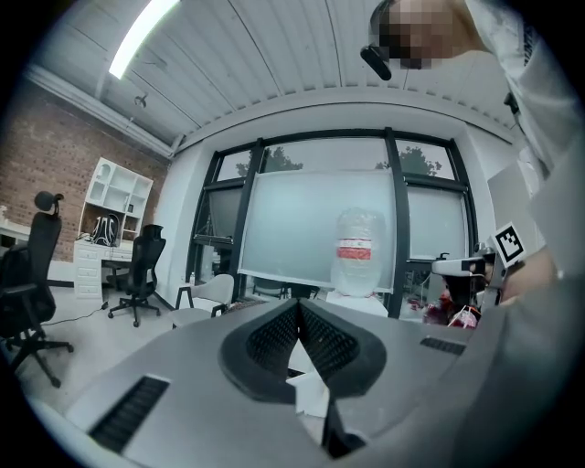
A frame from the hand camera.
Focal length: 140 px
Query: Find the distance between pixel <420, 232> and the camera. I need it in meters. Round it.
Result: 1.0m or so.
Query: Pixel <200, 128> is how far from the camera in meters? Round it.
Result: Around 1.7m.
Query: How far into the scene is pixel <374, 159>, counting from the camera in meters? Round it.
Result: Roughly 1.3m.
